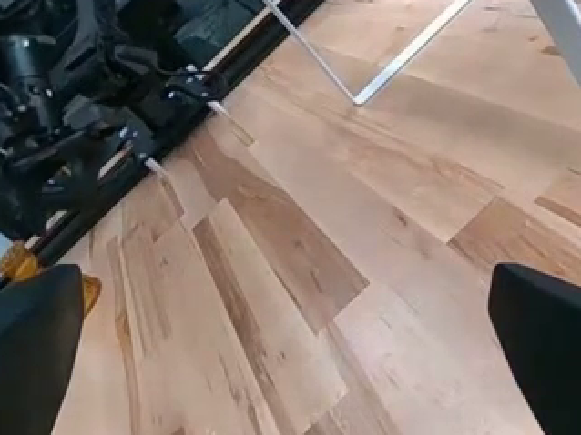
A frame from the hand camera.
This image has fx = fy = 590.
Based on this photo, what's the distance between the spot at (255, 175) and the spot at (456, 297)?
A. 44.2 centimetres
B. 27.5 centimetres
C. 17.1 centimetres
B
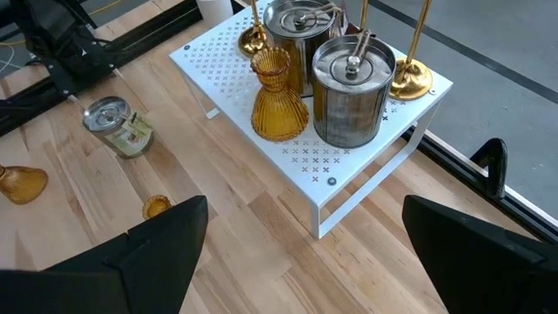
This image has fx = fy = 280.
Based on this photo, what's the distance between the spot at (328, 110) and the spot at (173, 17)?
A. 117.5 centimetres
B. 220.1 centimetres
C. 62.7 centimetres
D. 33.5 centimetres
C
